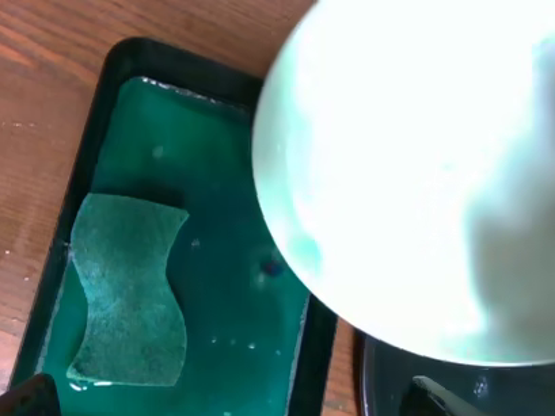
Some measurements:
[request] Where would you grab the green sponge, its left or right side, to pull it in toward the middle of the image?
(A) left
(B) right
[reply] (B) right
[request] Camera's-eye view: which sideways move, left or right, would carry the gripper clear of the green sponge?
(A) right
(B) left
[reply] (A) right
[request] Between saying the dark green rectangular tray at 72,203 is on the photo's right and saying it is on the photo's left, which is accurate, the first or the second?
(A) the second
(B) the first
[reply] (A) the second
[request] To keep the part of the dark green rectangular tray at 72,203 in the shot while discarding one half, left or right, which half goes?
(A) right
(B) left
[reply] (A) right
